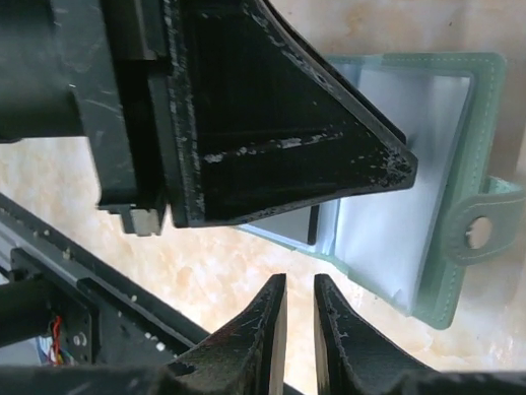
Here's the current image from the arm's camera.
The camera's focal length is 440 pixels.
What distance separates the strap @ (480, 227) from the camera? 6.1 in
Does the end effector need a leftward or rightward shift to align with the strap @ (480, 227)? Right
